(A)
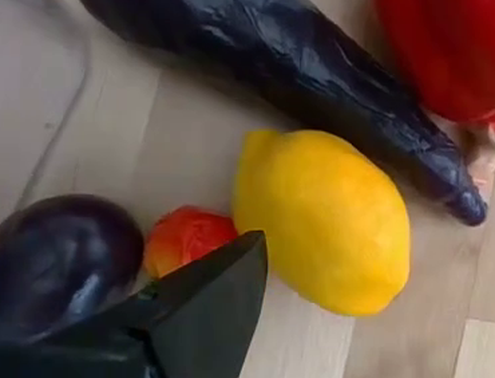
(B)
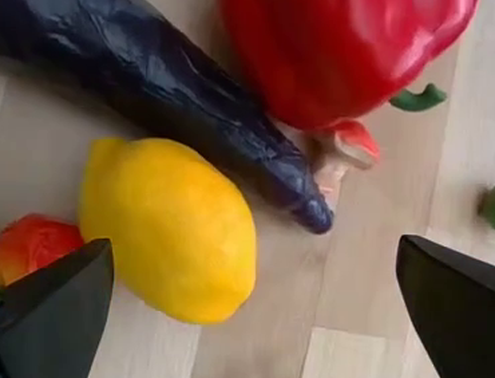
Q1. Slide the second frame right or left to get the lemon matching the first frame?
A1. right

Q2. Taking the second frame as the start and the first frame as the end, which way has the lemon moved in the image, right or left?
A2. right

